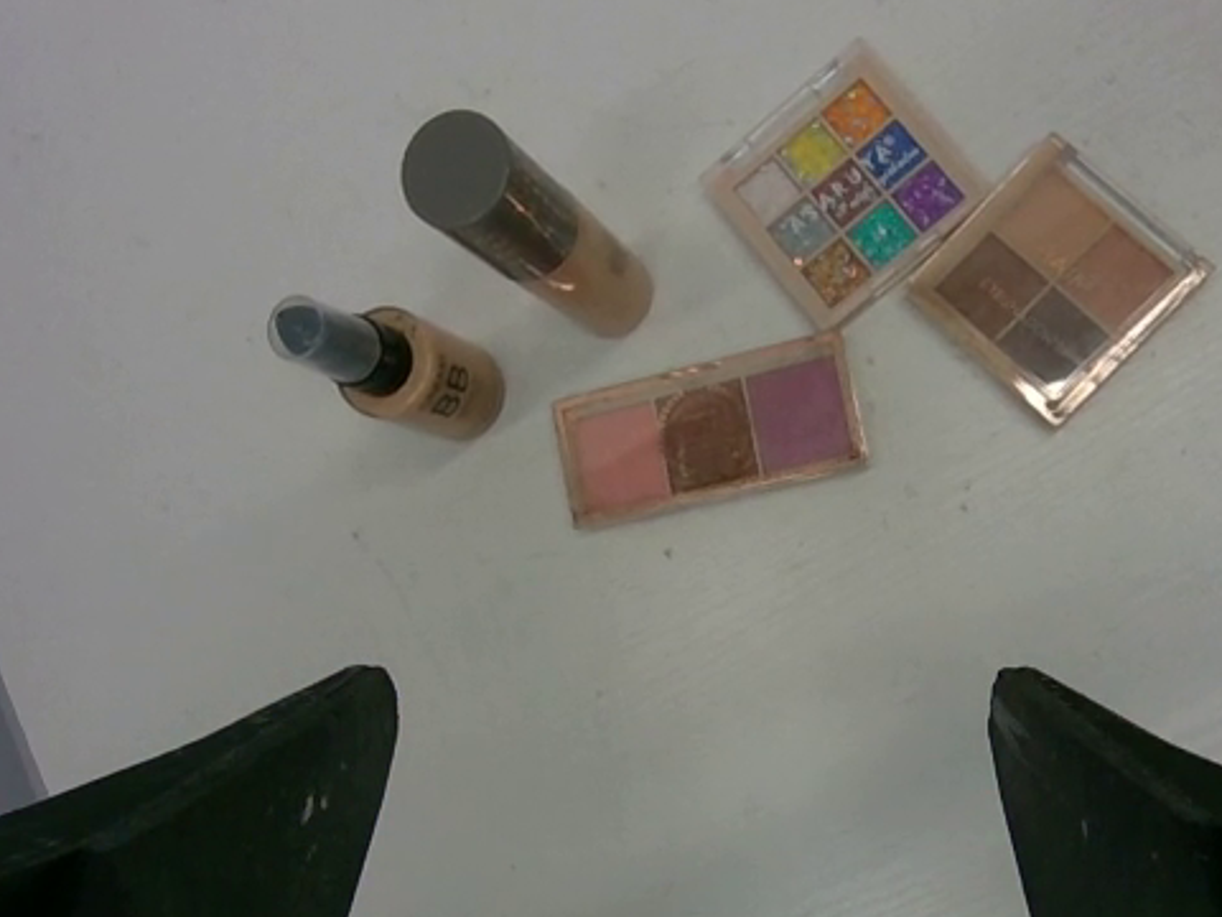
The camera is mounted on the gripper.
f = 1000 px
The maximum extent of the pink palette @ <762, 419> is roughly 4 inches.
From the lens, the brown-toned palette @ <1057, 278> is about 12 inches away.
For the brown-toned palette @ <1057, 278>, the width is 3 inches.
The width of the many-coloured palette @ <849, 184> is 3 inches.
